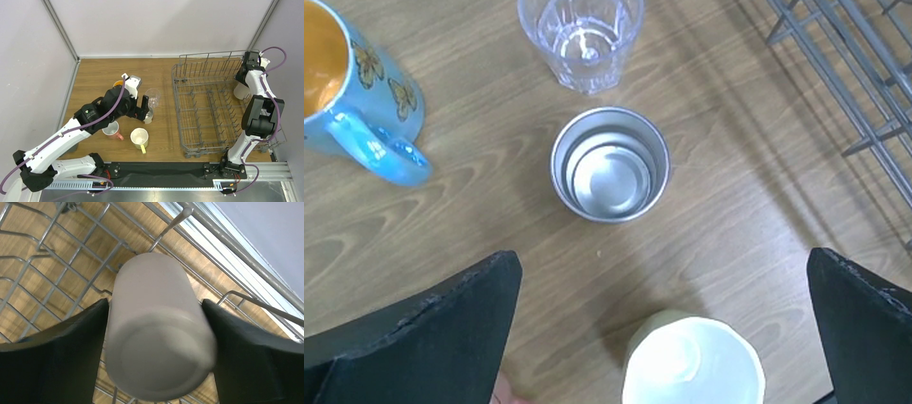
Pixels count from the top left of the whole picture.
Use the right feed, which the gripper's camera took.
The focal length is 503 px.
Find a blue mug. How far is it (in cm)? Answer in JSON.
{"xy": [316, 80], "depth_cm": 36.6}
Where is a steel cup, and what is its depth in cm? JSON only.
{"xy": [612, 163], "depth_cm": 40.8}
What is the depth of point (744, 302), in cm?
40.5
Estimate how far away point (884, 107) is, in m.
0.439
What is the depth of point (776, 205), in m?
0.418
